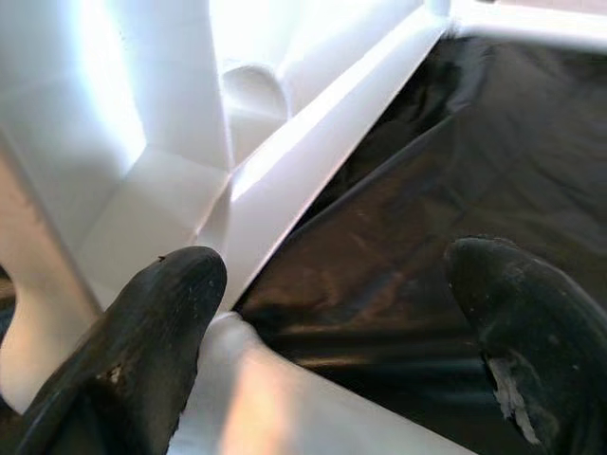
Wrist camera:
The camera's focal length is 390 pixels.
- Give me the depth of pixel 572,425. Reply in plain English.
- The depth is 6.3 cm.
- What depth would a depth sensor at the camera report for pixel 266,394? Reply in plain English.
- 10.2 cm.
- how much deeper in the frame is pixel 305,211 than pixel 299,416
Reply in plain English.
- Something like 7.1 cm.
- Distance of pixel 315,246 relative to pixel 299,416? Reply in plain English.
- About 7.2 cm, straight-line.
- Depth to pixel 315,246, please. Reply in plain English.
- The camera is 15.8 cm from pixel 315,246.
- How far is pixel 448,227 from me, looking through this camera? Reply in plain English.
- Around 17.6 cm.
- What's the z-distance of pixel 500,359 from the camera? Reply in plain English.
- Approximately 7.9 cm.
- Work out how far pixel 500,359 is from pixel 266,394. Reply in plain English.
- Around 5.8 cm, point to point.
